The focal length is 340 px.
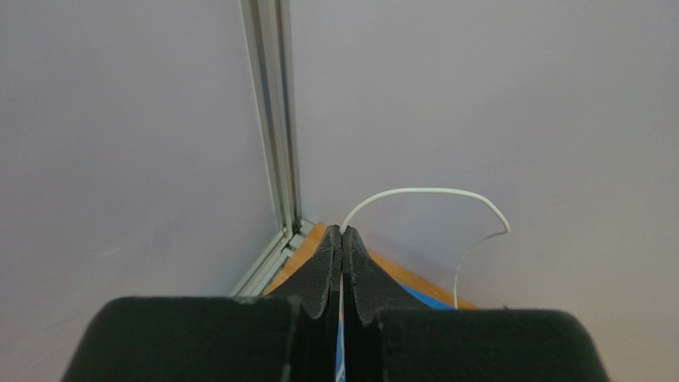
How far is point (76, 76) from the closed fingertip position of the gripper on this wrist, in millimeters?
193

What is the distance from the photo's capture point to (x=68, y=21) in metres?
0.189

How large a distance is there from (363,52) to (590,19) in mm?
166

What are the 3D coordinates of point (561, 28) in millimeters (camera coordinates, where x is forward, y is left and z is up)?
(215, -137, 105)

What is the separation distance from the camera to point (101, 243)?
276 millimetres

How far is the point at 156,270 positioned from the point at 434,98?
1.054 ft

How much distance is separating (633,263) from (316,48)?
0.354 meters

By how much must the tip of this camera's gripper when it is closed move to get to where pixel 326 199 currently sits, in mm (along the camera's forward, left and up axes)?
(364, 27, 11)

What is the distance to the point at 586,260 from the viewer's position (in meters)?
0.336

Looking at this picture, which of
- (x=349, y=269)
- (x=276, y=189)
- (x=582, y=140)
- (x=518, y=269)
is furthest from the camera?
(x=276, y=189)

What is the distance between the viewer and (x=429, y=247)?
46.1 cm

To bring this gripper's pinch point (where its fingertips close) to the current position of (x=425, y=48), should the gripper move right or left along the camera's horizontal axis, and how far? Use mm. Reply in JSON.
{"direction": "right", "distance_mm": 65}

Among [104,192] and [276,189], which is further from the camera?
[276,189]

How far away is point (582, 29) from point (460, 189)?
0.178 metres

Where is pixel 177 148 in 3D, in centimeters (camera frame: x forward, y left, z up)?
(30.4, 14.9, 4.1)

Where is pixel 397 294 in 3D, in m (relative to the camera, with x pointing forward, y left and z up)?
(0.078, -0.012, -0.023)

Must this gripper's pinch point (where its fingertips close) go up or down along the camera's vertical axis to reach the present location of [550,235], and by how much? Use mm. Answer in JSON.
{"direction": "down", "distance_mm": 22}

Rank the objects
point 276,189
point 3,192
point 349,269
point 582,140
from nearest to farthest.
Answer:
point 349,269 → point 3,192 → point 582,140 → point 276,189

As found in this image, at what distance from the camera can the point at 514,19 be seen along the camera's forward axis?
226mm

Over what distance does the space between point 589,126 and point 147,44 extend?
0.320m

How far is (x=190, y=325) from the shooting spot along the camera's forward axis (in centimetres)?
3.1

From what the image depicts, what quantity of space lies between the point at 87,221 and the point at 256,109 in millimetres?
194

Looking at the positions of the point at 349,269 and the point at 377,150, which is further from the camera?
the point at 377,150

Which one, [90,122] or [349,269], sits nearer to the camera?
[349,269]

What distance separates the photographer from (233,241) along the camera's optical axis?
467 mm

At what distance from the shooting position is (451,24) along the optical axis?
9.78 inches

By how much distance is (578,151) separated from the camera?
26.4 cm
